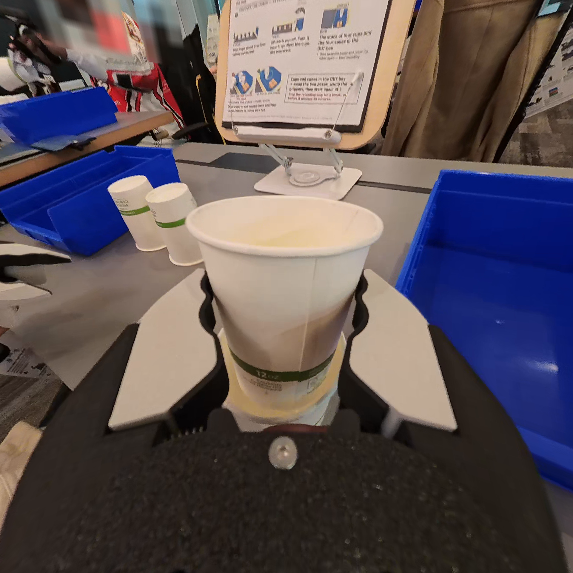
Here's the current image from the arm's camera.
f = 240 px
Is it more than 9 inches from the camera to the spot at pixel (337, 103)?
Yes.
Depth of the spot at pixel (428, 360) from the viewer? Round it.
0.07 meters.
